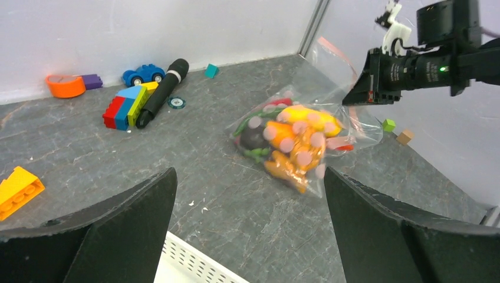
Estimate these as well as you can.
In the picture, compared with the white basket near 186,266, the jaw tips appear higher.
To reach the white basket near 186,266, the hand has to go left.
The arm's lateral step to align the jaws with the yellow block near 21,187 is 32.9 centimeters left.
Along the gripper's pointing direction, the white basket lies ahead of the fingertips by 1.0 centimeters.
